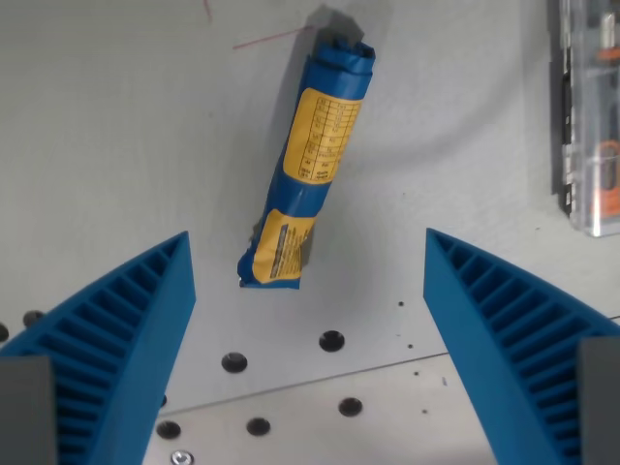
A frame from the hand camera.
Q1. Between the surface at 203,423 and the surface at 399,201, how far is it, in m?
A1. Approximately 0.223 m.

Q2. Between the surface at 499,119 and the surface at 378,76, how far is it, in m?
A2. Approximately 0.077 m.

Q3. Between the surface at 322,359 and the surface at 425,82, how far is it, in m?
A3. Approximately 0.203 m.

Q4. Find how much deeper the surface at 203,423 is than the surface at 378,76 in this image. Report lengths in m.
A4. Depth difference is 0.109 m.

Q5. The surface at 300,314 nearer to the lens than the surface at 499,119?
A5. no

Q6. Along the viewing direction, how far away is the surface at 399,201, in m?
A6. Roughly 0.366 m from the viewpoint.

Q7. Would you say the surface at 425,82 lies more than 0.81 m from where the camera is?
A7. no

